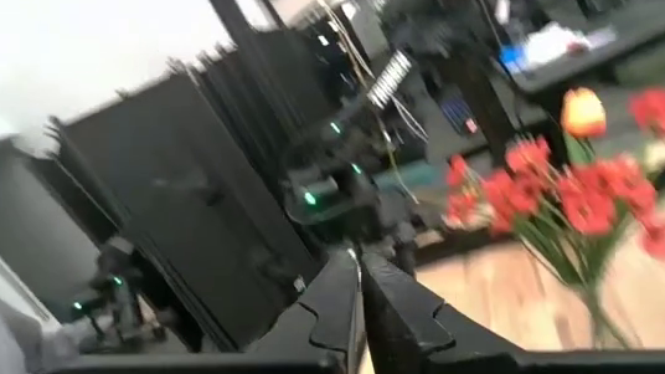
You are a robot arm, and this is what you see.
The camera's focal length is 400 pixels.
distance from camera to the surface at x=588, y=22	4 ft
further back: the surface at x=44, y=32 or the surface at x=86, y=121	The surface at x=44, y=32
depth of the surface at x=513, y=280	2 ft
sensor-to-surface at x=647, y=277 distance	2 ft
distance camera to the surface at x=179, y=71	9 ft
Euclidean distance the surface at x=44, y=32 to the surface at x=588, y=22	11 ft
